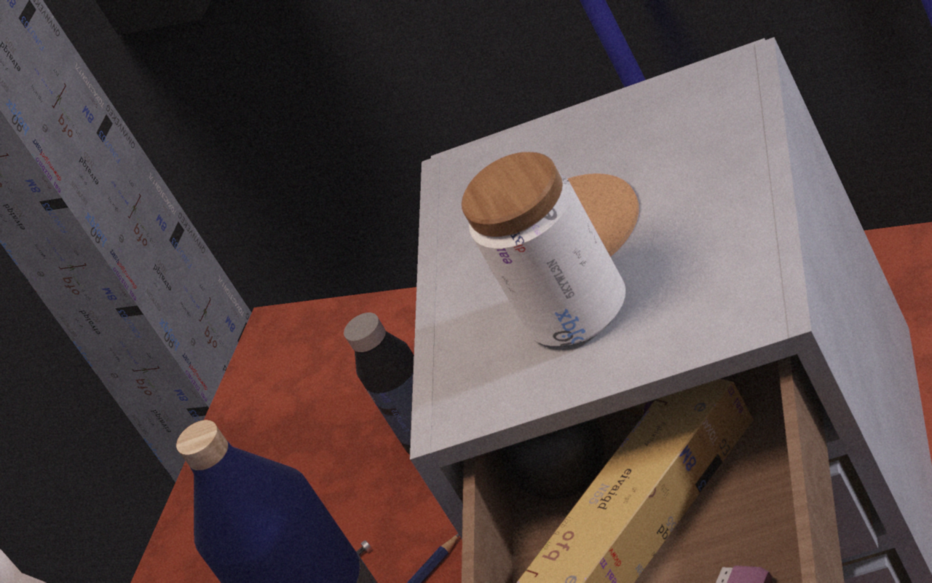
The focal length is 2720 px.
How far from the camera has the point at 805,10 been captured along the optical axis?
11.584 ft

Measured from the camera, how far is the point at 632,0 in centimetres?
372.0

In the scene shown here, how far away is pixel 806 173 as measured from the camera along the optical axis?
1.814 meters

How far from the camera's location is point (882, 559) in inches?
69.37

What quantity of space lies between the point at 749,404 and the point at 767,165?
157mm

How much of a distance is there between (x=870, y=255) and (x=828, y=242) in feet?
0.569

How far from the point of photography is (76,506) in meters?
3.438

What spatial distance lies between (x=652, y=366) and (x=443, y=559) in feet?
1.466

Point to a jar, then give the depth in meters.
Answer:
(542,249), 1.670 meters

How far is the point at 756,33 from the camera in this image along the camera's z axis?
354.2 centimetres

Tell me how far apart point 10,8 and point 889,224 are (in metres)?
1.034

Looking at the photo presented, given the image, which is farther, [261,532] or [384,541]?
[384,541]

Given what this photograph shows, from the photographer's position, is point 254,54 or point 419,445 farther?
point 254,54

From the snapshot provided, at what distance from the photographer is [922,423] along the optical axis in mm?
1952

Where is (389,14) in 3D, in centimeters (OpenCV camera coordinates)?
(-11.1, -40.3, 396.3)

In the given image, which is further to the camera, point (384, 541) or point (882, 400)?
point (384, 541)

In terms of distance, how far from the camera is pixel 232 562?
1.809 m

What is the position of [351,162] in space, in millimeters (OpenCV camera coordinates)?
(-157, -176, 3729)
